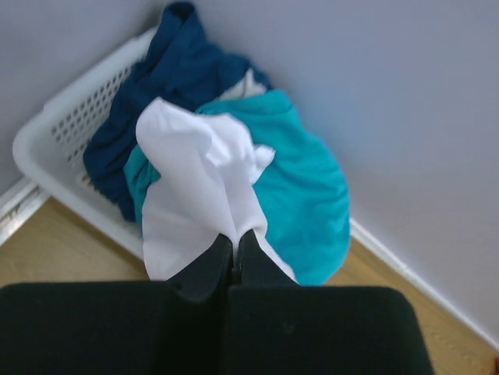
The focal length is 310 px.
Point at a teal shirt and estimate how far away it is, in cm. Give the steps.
Pixel: (302, 189)
Opposite edges: (245, 98), (338, 267)
Span in the image = sqrt((338 - 245)**2 + (267 - 98)**2) = 193 px
True span ~ 25.1 cm
Distance from the camera = focal length * true span / span in the image = 310 * 25.1 / 193 = 40.3 cm
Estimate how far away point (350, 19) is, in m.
0.31
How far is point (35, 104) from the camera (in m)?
0.32
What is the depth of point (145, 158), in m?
0.39
